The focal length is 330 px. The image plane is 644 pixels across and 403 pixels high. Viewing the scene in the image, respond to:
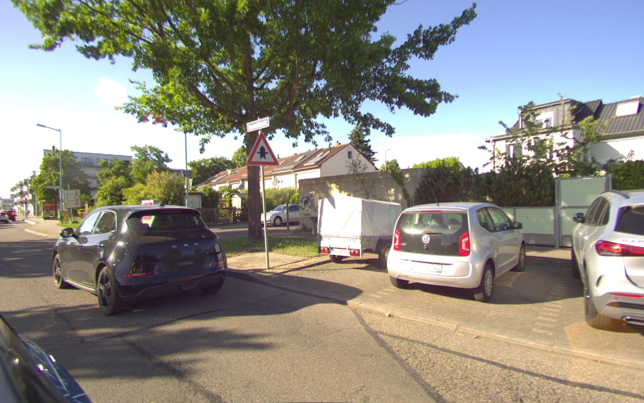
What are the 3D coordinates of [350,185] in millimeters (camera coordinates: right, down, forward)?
(1376, -572, 13668)

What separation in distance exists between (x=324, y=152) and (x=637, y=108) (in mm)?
29132

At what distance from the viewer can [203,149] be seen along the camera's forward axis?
1334 cm

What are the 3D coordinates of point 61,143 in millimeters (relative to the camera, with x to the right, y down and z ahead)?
(-23128, -5030, 30288)

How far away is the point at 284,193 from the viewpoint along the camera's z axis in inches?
1081

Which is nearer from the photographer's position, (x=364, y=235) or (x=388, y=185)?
(x=364, y=235)

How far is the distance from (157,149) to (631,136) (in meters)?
69.2

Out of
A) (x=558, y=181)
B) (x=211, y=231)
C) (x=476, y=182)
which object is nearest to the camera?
(x=211, y=231)

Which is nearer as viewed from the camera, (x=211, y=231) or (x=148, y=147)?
(x=211, y=231)

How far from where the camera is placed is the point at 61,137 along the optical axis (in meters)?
30.2

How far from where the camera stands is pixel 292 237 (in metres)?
12.5

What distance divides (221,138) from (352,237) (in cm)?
843

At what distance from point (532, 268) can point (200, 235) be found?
22.4 feet

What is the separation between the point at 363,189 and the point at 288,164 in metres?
34.2

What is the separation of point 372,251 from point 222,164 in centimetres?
7112

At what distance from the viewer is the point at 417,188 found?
38.5 feet

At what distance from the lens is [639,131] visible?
2131 cm

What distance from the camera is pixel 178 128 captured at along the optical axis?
32.0 feet

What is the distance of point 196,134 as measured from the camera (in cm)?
1228

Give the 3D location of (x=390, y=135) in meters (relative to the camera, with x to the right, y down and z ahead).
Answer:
(2.59, -2.21, 11.80)

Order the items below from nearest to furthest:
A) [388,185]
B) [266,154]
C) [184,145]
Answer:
1. [266,154]
2. [388,185]
3. [184,145]

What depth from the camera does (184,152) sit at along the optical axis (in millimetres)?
21181

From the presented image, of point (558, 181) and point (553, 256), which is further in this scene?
point (558, 181)
